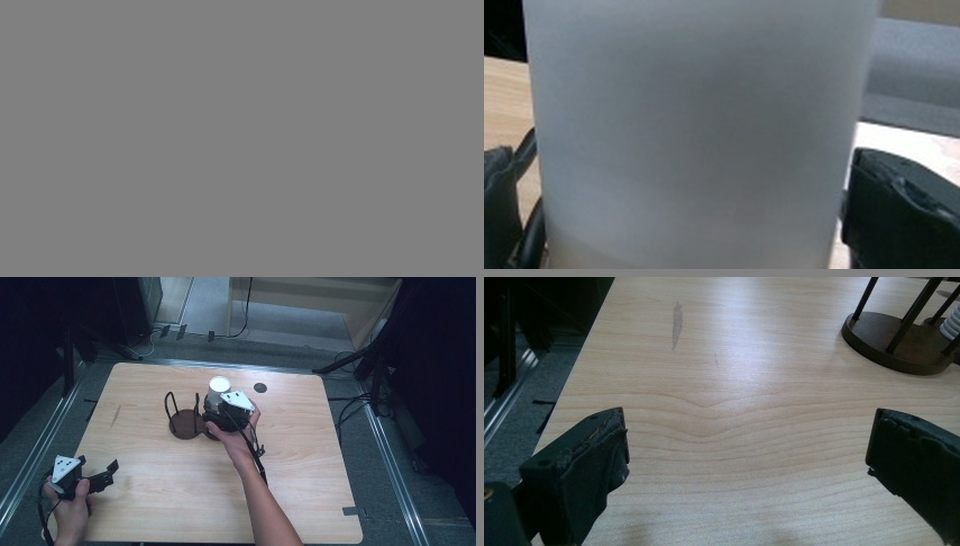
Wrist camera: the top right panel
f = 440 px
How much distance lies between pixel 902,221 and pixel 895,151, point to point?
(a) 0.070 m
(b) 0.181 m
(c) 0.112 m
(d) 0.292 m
(d)
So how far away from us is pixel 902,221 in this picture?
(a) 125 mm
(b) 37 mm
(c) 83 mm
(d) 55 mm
(c)
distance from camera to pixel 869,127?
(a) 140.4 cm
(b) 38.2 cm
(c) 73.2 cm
(b)
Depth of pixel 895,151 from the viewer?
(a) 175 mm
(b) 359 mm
(b)
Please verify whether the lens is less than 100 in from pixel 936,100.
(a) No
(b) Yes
(b)
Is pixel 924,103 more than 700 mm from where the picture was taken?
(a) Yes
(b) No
(a)
